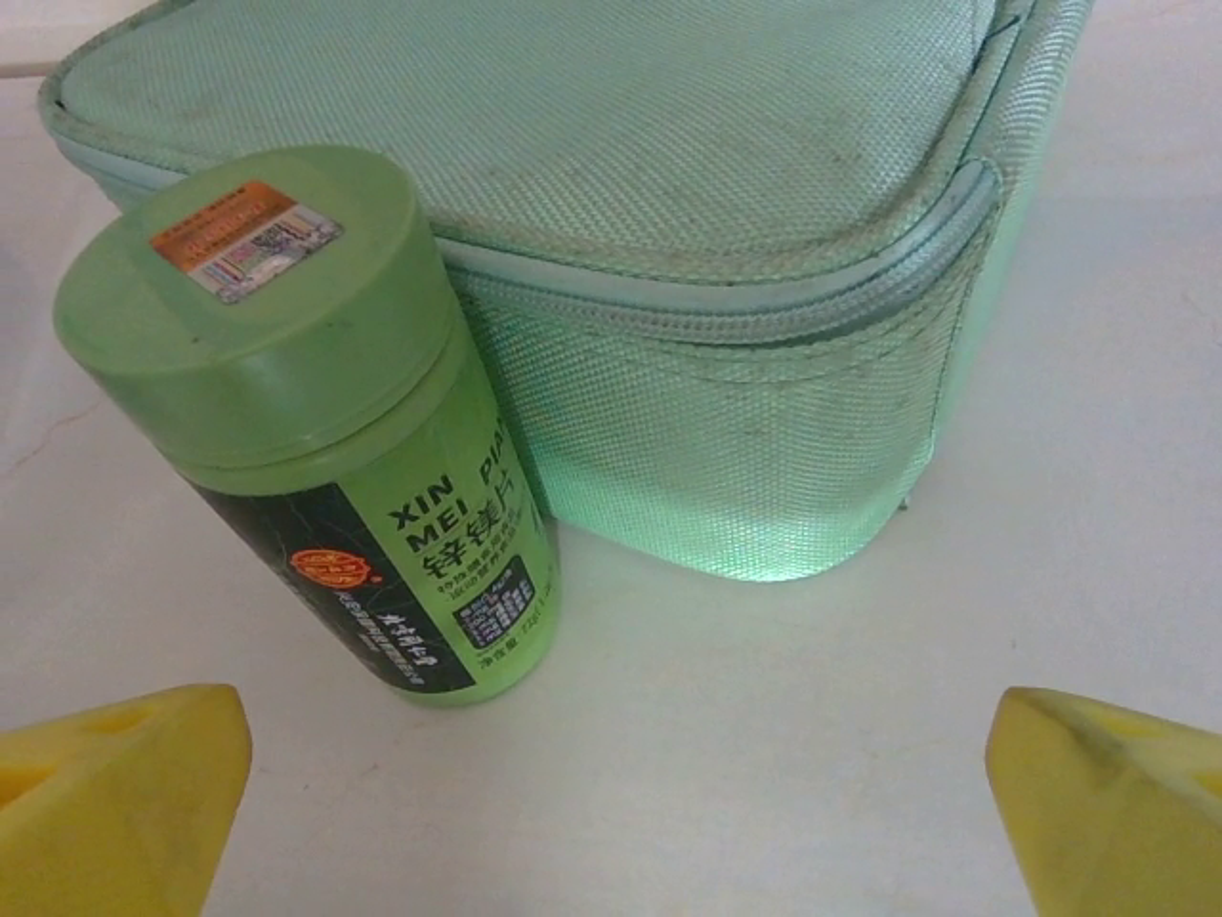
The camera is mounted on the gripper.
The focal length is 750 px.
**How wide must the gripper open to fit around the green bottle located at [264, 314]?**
About 4.6 cm.

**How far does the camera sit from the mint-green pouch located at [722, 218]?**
11.6 cm, roughly.

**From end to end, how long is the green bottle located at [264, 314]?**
It comes to about 10.7 cm.

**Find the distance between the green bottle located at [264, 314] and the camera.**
About 9.0 cm.

